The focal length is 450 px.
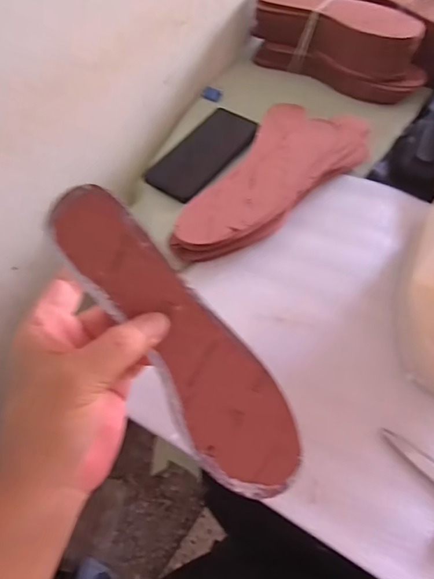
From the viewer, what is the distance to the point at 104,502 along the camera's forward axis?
94.4 centimetres

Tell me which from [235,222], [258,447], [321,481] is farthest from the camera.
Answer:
[235,222]

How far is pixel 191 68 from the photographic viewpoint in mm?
623

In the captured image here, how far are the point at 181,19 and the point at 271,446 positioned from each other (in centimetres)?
52.0

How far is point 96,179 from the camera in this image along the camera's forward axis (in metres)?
0.600

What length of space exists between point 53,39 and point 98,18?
0.061 m

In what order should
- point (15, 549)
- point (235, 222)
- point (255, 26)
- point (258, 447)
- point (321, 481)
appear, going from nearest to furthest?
point (15, 549) < point (258, 447) < point (321, 481) < point (235, 222) < point (255, 26)

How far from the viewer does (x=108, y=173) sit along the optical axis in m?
0.613

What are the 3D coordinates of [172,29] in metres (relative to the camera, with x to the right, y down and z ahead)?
(-0.055, -0.325, 0.558)

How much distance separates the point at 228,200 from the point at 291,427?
0.886 ft

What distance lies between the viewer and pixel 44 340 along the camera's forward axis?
0.270 meters

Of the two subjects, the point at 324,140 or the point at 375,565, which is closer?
the point at 375,565

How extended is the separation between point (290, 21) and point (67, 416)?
63.4 centimetres

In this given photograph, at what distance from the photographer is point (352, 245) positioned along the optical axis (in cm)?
48.5

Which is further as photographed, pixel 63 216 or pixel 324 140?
pixel 324 140

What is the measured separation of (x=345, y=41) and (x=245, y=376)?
531mm

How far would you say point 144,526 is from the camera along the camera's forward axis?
3.127ft

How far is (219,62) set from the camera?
0.673 metres

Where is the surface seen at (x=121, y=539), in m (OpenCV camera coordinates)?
(-0.199, 0.521, 0.931)

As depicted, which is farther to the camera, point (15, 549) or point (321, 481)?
point (321, 481)

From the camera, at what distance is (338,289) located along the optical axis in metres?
0.453

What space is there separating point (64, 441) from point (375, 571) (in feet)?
0.790

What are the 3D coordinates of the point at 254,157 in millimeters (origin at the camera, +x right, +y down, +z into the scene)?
(45, -158, 535)
